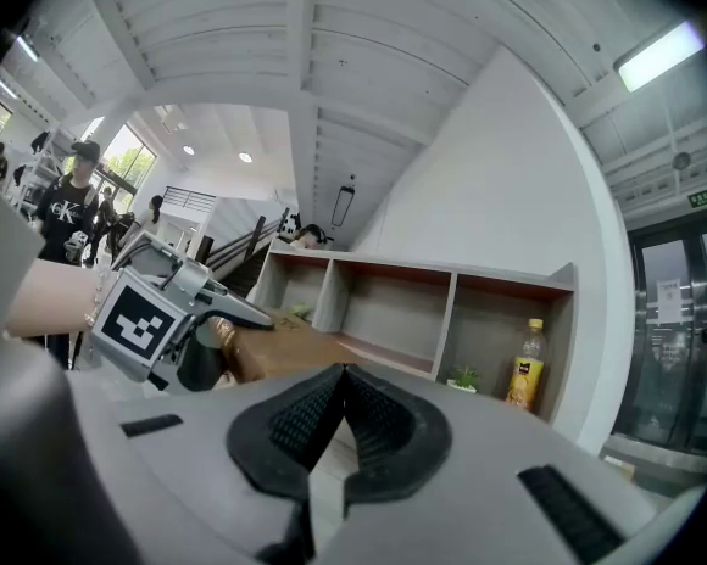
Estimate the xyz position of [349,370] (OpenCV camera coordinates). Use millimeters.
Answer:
(-2, 51, 100)

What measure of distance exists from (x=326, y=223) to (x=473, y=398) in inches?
160.92

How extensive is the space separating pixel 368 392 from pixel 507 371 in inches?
18.04

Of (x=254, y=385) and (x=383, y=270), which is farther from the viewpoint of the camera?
(x=383, y=270)

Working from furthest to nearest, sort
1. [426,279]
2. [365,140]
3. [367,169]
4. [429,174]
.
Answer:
[367,169], [365,140], [429,174], [426,279]

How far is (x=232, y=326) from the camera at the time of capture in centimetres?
19.0

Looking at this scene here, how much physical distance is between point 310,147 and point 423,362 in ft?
7.653

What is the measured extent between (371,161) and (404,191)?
25.46 inches

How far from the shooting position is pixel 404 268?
1.359 feet

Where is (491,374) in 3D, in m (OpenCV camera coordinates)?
(0.325, 0.218, 0.350)

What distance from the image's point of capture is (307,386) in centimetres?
8.0

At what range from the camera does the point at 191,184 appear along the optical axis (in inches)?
188.75

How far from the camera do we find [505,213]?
54.3 centimetres

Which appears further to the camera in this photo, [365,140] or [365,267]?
[365,140]

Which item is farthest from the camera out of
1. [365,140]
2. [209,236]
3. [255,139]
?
[255,139]

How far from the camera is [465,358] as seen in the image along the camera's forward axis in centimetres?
39.1

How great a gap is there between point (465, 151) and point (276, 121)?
11.994 ft

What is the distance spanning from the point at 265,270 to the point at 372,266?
41.7cm

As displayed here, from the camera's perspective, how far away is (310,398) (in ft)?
0.247

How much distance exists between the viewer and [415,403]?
0.212 ft

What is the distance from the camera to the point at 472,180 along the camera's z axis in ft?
2.478

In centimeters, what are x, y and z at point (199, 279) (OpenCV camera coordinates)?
(-15.3, -0.2, 15.0)

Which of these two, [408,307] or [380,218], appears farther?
[380,218]
